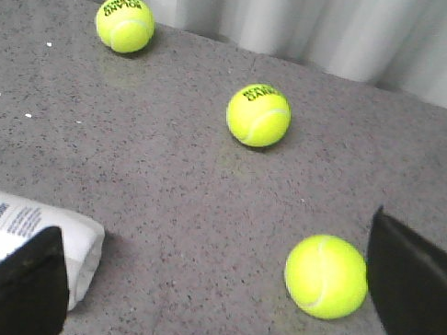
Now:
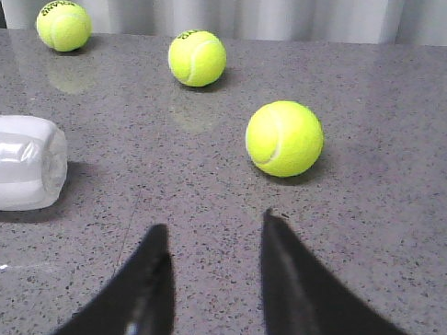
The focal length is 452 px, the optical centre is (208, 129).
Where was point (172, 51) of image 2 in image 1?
[233, 107]
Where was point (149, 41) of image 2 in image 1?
[211, 51]
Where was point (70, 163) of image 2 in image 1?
[105, 236]
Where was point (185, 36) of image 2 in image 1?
[251, 97]
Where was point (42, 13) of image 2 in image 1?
[104, 11]
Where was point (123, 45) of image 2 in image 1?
[183, 52]
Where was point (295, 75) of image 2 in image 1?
[357, 146]
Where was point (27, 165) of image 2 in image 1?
hidden
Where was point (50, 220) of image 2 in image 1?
[76, 313]
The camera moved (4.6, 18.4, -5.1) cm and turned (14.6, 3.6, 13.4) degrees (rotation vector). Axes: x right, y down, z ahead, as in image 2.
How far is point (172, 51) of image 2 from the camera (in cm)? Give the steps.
Match in image 1: (233, 107)
Lens distortion: small
Corrected for the turn = (233, 107) rotated by (-14.6, -3.6, -13.4) degrees = (213, 220)
Disparity in y = 220 - 51 = 169 px
Pixels from centre = 220 - 129 = 91 px
Depth = (focal length * move down - pixels from centre * move ahead) / disparity = (452 * 18.4 - 91 * (-5.1)) / 169 = (8316.8 - (-464.1)) / 169 = 8780.9 / 169 = 52.0 cm
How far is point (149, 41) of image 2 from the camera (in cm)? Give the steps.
Match in image 1: (211, 51)
Lens distortion: small
Corrected for the turn = (211, 51) rotated by (-14.6, -3.6, -13.4) degrees = (178, 171)
Disparity in y = 171 - 41 = 130 px
Pixels from centre = 171 - 129 = 42 px
Depth = (focal length * move down - pixels from centre * move ahead) / disparity = (452 * 18.4 - 42 * (-5.1)) / 130 = (8316.8 - (-214.2)) / 130 = 8531 / 130 = 65.6 cm
